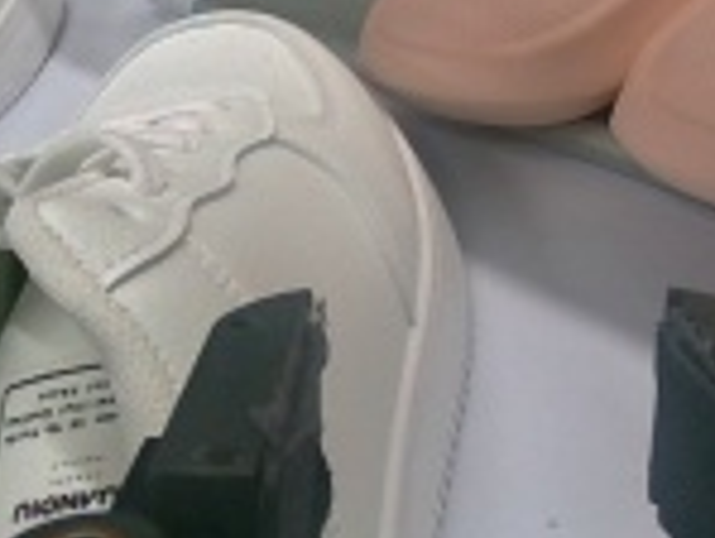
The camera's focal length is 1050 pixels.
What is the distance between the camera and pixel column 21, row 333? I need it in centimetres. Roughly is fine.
approximately 19 cm

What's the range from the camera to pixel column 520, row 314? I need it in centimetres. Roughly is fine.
approximately 26 cm

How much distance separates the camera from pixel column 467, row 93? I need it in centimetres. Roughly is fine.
approximately 28 cm

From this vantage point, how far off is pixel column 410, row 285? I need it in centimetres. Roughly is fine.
approximately 22 cm

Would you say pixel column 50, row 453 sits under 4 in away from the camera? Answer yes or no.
no

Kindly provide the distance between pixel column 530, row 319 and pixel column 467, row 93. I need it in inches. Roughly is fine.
approximately 3 in

